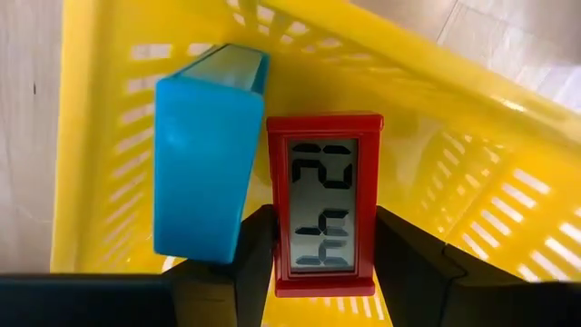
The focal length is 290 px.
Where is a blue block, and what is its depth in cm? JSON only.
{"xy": [201, 155], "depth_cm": 5.5}
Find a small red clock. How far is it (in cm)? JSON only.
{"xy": [323, 196], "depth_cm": 9.3}
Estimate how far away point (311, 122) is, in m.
0.09
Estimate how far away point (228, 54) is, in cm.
8.3
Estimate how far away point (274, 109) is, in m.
0.11
